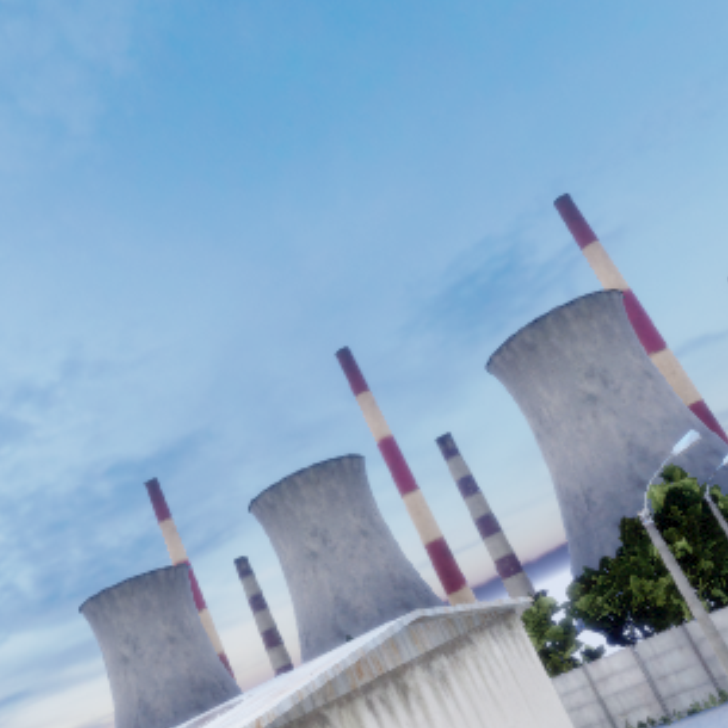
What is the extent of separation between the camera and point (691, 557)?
3971 centimetres

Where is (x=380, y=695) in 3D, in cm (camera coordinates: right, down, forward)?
(34, 726, 1603)

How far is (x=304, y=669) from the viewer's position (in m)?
17.2

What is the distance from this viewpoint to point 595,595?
139 feet

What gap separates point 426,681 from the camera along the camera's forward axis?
58.7 feet

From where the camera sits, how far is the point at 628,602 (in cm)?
4209

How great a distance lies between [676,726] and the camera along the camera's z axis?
35139 mm

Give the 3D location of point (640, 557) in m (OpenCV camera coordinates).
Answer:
(15.71, 11.30, 43.42)

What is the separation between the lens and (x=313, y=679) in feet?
44.4

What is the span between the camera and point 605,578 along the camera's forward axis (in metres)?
44.5

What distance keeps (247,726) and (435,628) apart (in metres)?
9.14

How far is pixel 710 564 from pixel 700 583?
1464mm

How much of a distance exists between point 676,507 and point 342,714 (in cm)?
3451

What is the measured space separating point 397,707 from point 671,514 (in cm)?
3198

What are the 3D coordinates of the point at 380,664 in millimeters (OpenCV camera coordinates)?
(350, 6843, 16705)

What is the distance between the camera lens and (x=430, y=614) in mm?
18667
